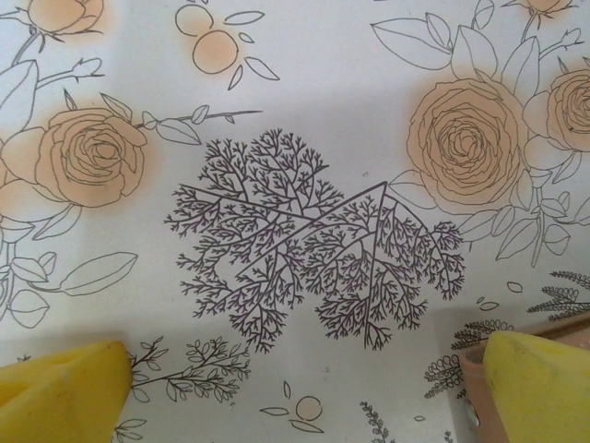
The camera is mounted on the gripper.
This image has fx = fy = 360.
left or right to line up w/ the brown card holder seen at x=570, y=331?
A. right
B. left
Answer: A
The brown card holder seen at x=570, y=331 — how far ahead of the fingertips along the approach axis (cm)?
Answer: 1.7 centimeters
